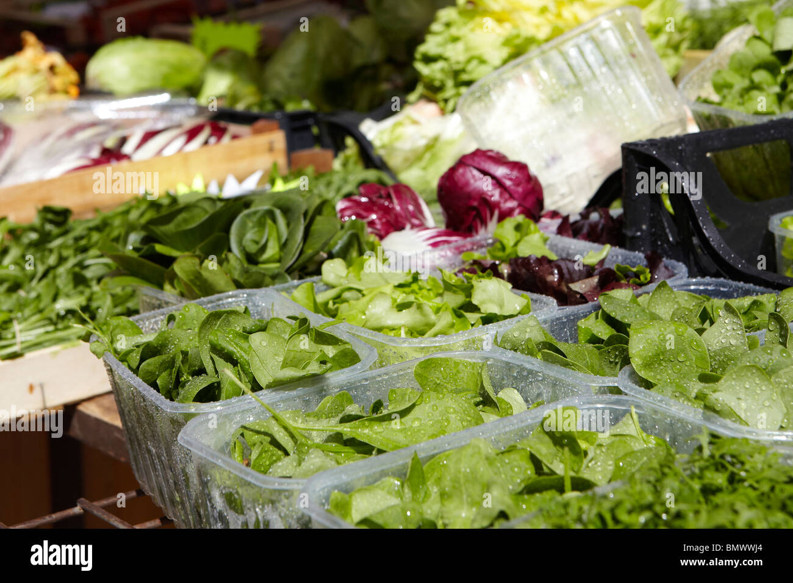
(1) What is the depth value of the transparent plastic tub @ (x=500, y=439), in cm?
Solution: Roughly 46.9 cm
(2) What is the length of the transparent plastic tub @ (x=500, y=439) at its widest or tallest, whichever is longer, in cm?
Solution: Roughly 17.4 cm
(3) please estimate depth for the green cabbage @ (x=144, y=66)
Answer in cm.
Solution: Roughly 153.3 cm
